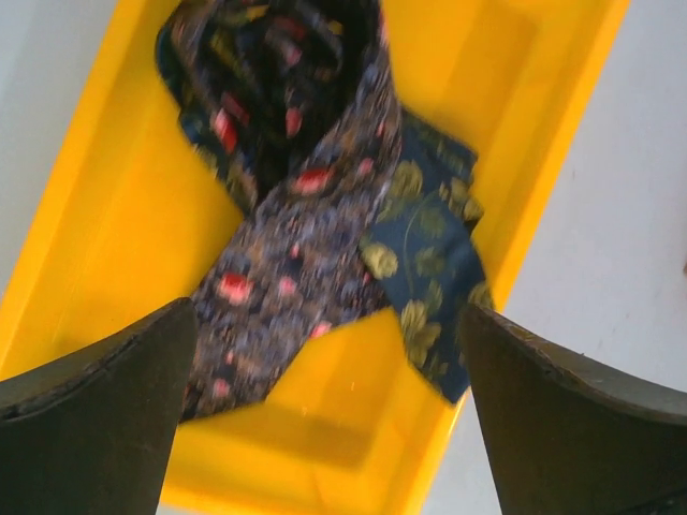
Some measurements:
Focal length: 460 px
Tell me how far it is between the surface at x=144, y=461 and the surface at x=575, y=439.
~93mm
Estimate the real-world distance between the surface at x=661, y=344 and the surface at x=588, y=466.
Just about 369mm.
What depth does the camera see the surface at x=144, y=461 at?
108mm from the camera.
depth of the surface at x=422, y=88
306mm, roughly.
